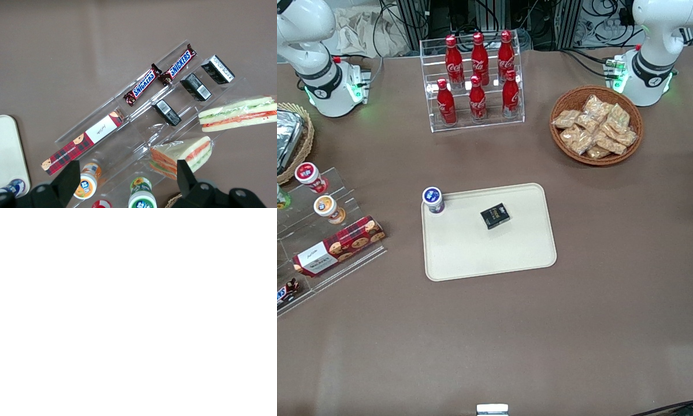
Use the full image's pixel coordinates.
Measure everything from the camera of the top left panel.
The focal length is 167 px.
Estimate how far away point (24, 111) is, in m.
0.529
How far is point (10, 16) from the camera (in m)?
0.520
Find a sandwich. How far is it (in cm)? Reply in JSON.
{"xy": [240, 114], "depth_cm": 32.8}
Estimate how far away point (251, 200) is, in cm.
8.3
